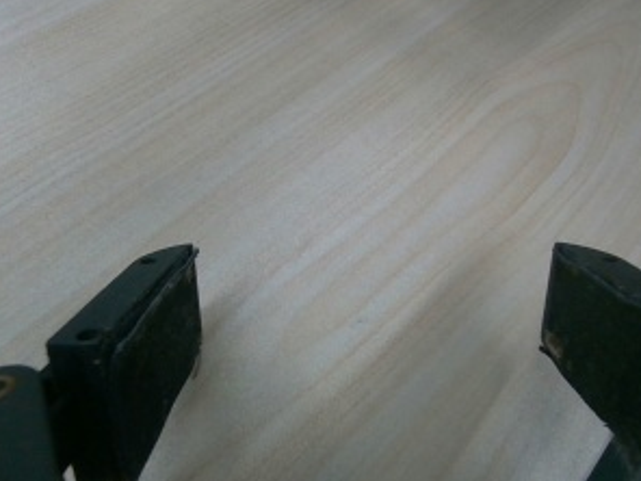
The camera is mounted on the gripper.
camera-nearest of the spot at (37,219) and the spot at (516,44) = spot at (37,219)
the spot at (354,61) depth from viewpoint (metres) = 0.153
the spot at (79,128) distance from viewpoint (metres) = 0.133
the spot at (120,85) distance from lens (metres) = 0.141
the spot at (267,235) to the spot at (120,85) straight line (metres) = 0.067
distance the spot at (354,61) to the spot at (37,219) (metres) = 0.104
